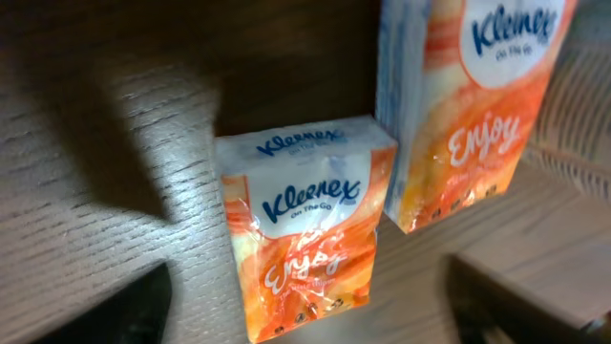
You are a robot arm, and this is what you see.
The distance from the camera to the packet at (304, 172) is 8 cm.
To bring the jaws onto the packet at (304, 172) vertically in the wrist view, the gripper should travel 4 cm up.
